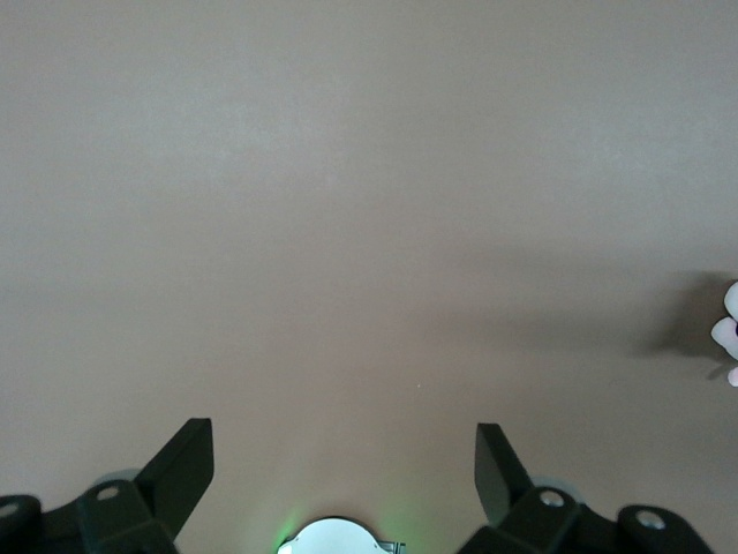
What's the range from the camera to point (716, 32)? Reply in plain English. Answer: The scene depth at point (716, 32) is 533 millimetres.
What depth would a depth sensor at the camera report for point (543, 163)? Reply in plain English. Answer: The camera is separated from point (543, 163) by 566 millimetres.
Measure the straight-line distance from point (456, 478) to point (586, 189). Reply in plain English. Answer: Point (586, 189) lies at a distance from point (456, 478) of about 445 millimetres.
